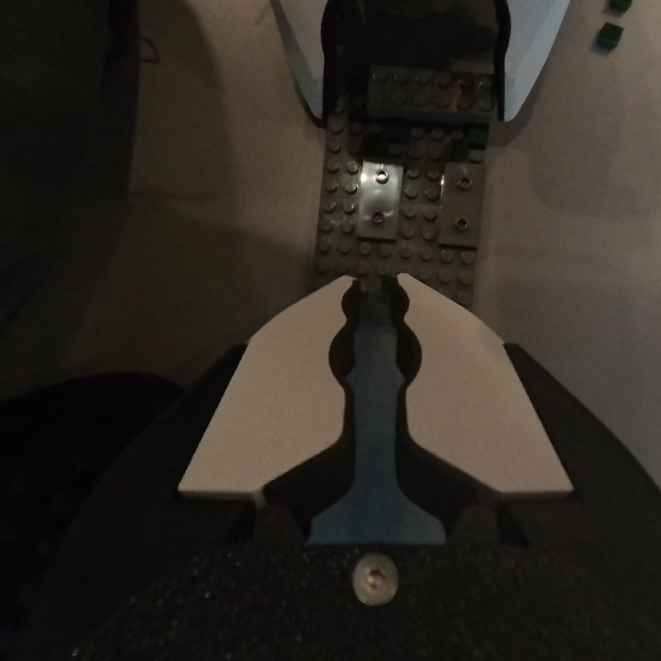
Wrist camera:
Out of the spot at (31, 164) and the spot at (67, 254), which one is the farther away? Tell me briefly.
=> The spot at (67, 254) is further.
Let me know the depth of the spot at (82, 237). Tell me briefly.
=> Depth: 6.8 inches.
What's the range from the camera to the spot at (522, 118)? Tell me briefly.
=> The spot at (522, 118) sits about 5.9 inches away.
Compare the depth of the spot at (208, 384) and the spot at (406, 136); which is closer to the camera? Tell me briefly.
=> That would be the spot at (208, 384).
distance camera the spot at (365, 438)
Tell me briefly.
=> Maybe 6.2 inches.
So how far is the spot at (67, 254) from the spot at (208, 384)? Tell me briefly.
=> About 5.0 inches.
